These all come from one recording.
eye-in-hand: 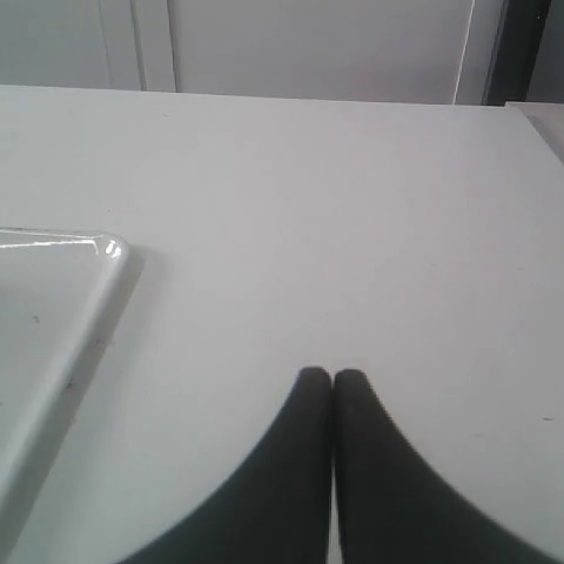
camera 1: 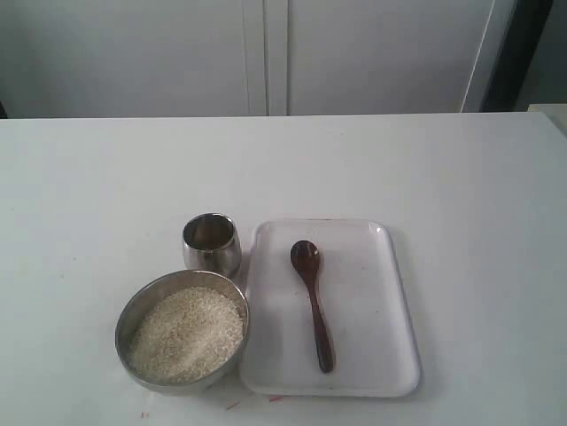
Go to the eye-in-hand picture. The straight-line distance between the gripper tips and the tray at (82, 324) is 30.5 cm.
